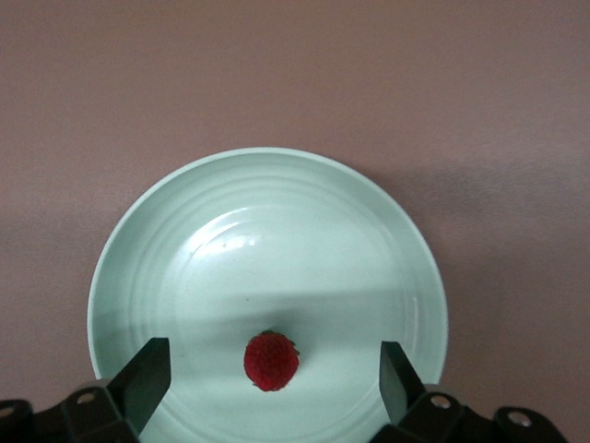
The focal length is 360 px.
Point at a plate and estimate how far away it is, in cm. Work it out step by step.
Location: (277, 231)
Edge pixels: (89, 295), (444, 295)
Span in the image = 444 - 89 = 355 px
True span ≈ 19.6 cm
Depth = focal length × true span / span in the image = 360 × 19.6 / 355 = 19.9 cm
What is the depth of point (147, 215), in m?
0.20
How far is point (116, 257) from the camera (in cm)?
20.0
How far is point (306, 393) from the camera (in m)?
0.22
